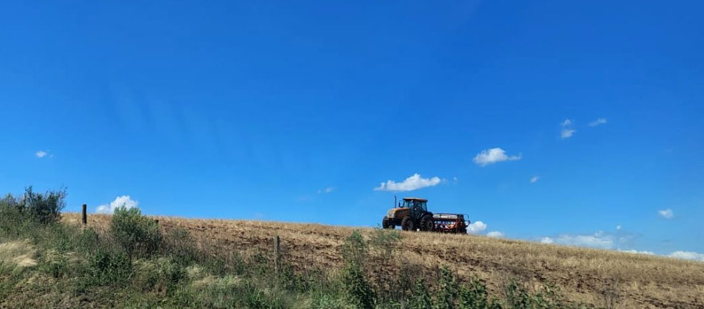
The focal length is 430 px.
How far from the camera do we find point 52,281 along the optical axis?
9320 millimetres

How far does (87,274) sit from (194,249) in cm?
313

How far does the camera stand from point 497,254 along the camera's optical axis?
21516 mm

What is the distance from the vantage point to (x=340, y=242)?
2178cm

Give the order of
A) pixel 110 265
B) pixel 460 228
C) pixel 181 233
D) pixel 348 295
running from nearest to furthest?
pixel 348 295
pixel 110 265
pixel 181 233
pixel 460 228

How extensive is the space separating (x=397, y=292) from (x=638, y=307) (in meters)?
7.17

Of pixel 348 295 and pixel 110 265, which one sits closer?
pixel 348 295

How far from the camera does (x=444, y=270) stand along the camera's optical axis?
7598 mm

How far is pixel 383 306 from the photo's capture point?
8648mm

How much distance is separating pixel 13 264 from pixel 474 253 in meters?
18.3

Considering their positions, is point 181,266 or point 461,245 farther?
point 461,245

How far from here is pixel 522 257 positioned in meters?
20.8

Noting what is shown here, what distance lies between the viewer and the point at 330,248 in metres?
19.3

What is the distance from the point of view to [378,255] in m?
11.0

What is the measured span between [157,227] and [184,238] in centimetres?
94

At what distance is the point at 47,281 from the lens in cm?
930

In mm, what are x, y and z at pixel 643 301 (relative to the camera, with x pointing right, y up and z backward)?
(8687, -4376, -12820)

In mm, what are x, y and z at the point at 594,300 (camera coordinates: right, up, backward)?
(6130, -3678, -10867)

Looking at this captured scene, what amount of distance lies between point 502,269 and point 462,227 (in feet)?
64.3

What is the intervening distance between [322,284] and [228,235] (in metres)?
11.6

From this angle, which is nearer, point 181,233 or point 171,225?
point 181,233

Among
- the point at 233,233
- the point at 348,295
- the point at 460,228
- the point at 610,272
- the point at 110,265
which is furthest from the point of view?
the point at 460,228

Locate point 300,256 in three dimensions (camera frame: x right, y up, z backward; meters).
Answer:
(-1.87, -3.68, -15.59)
